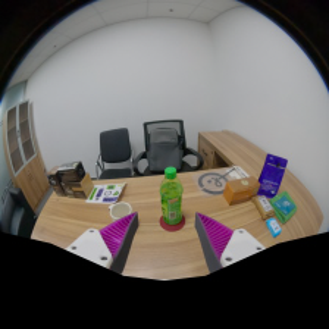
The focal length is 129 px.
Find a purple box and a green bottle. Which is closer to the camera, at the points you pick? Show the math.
Purple box: at (274, 174), depth ≈ 39.6 cm
Green bottle: at (171, 197), depth ≈ 31.9 cm
Depths: 31.9 < 39.6
Closer to the camera: green bottle
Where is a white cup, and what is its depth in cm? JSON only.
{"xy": [116, 210], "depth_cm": 38.4}
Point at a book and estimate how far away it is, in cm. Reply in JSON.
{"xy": [104, 193], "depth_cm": 54.7}
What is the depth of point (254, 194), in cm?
42.5
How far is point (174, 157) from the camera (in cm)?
117.6
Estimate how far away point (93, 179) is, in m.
1.91
